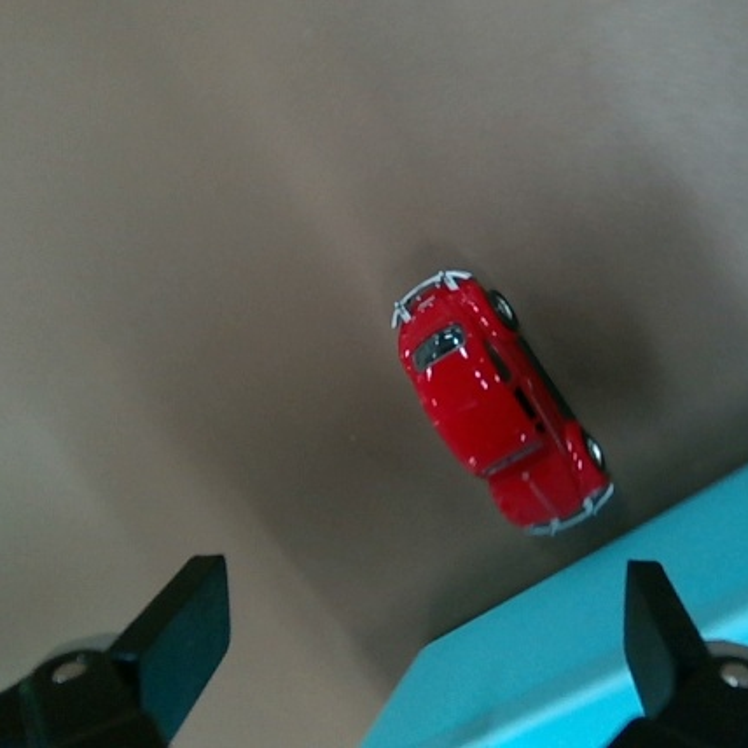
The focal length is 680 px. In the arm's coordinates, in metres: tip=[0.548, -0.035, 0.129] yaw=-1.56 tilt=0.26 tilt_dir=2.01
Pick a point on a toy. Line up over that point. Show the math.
Toy: at (491, 399)
Going straight down, the gripper lands at: (505, 436)
Gap right in the picture ~ -0.006 m
Gap up in the picture ~ 0.014 m
Picture right, in the arm's axes = (cos(yaw), sin(yaw)) = (cos(-1.56), sin(-1.56)) = (0.011, -1.000)
Picture up, in the arm's axes = (-sin(yaw), cos(yaw)) = (1.000, 0.011)
Move = gap right * picture right + gap up * picture up = -0.006 * (0.011, -1.000) + 0.014 * (1.000, 0.011) = (0.014, 0.006) m
Goal = tip + move = (0.548, -0.035) + (0.014, 0.006) = (0.562, -0.029) m
Distance to move = sqrt(0.014**2 + 0.006**2) = 0.015 m
Lined up before moving (within 0.02 m)? 0.015 < 0.02, so yes
